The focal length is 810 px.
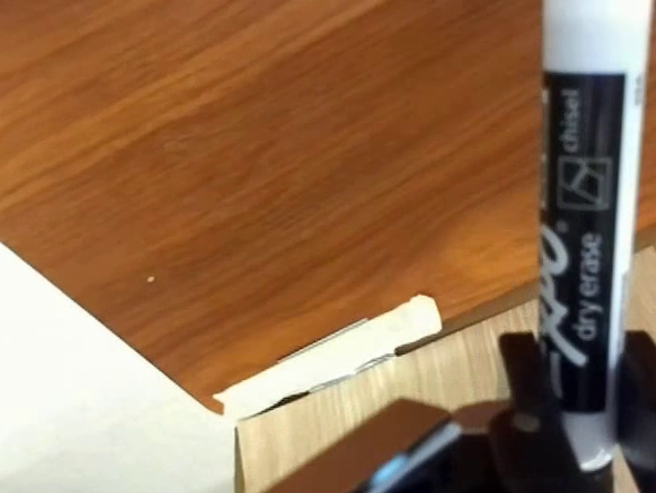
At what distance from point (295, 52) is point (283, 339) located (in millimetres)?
144

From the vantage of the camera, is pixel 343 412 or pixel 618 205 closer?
pixel 618 205

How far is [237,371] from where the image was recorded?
15.38 inches

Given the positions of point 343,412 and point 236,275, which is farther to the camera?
point 343,412

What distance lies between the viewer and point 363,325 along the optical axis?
0.373 m

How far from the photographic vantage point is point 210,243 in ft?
1.105

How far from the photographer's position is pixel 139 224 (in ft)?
1.081

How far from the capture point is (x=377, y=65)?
0.938 feet

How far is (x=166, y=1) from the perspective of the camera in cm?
27.0

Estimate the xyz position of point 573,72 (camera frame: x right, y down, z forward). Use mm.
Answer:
(40, -29, 131)

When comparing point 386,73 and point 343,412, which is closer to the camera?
point 386,73

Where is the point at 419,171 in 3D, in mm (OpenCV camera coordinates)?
(36, -29, 316)

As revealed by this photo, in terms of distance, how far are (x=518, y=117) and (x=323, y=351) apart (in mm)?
147

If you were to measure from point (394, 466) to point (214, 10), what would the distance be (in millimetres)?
196

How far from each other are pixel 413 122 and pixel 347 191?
0.039m

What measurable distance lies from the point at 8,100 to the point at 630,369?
0.229 m

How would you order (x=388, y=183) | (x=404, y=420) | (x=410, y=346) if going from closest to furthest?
(x=404, y=420) < (x=388, y=183) < (x=410, y=346)

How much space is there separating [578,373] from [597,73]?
0.187ft

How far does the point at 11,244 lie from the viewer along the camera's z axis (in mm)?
334

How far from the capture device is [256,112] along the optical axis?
0.298 m

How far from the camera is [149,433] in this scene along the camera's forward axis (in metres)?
1.656

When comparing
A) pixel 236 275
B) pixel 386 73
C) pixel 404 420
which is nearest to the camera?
pixel 404 420

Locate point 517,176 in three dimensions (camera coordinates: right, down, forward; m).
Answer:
(0.076, -0.028, 0.319)
